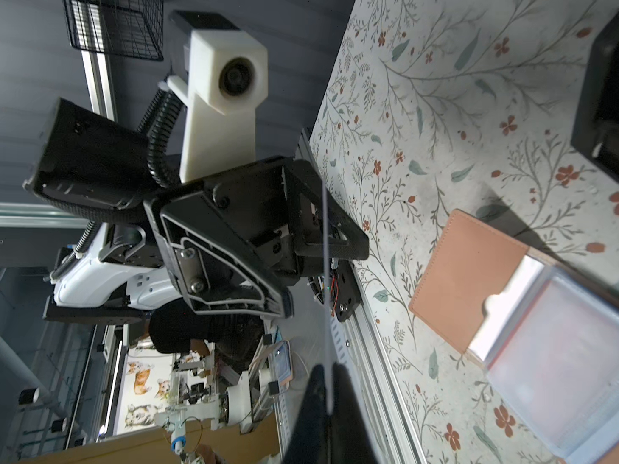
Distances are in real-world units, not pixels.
### Q: distance between the point at (390, 268) and the point at (318, 151)? Reply in plain English.
Just about 0.301 metres.

### Q: distance between the point at (463, 245) and the point at (578, 174)? Reply in plain English.
Just about 0.085 metres.

### Q: distance between the point at (231, 428) and the point at (195, 76)? Reply in plain English.
Just about 1.182 metres.

### how far away is the point at (520, 156) from the camera in this shot
Reply in plain English.
Roughly 0.204 metres.

### Which sits further from the lens, the point at (390, 268) or the point at (318, 151)? Reply in plain English.
Looks like the point at (318, 151).

